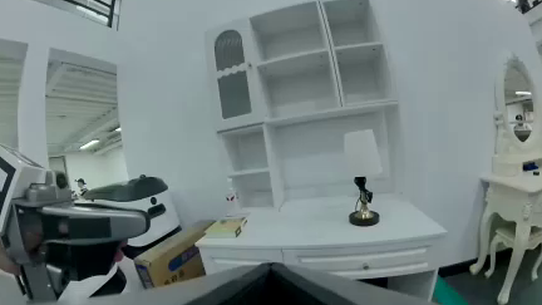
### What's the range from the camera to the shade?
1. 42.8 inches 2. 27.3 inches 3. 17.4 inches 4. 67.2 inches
2

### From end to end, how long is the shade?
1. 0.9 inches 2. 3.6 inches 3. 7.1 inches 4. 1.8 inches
3

